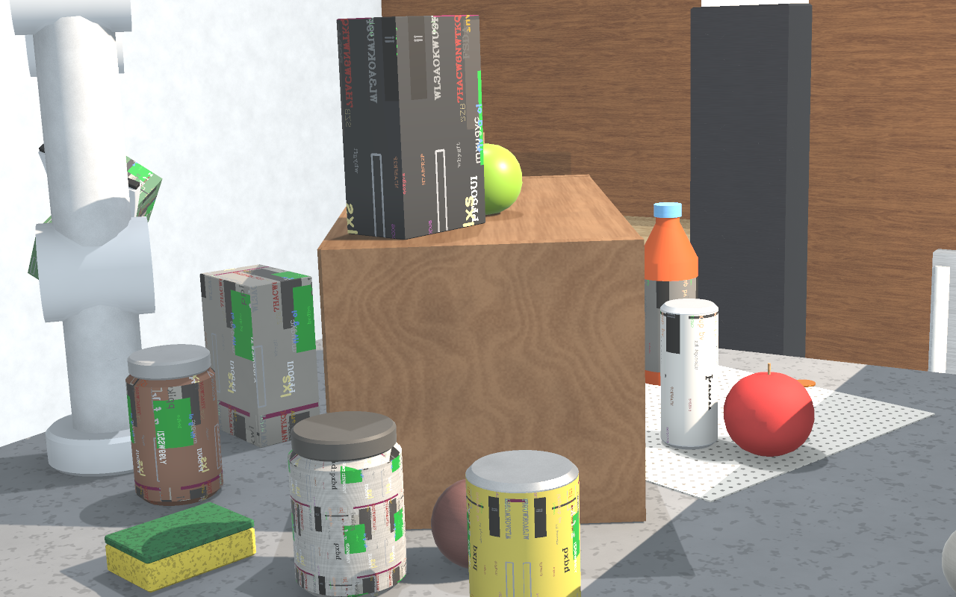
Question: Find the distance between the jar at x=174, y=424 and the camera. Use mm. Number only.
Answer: 1090

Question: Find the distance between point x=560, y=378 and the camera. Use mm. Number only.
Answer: 1013

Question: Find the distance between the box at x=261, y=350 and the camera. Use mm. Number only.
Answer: 1241

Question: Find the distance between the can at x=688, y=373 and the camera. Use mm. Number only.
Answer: 1188

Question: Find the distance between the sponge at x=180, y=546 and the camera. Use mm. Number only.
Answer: 948

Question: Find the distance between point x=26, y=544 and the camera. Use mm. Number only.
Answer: 1035

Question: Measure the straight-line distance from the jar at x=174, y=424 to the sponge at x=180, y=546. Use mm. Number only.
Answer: 165

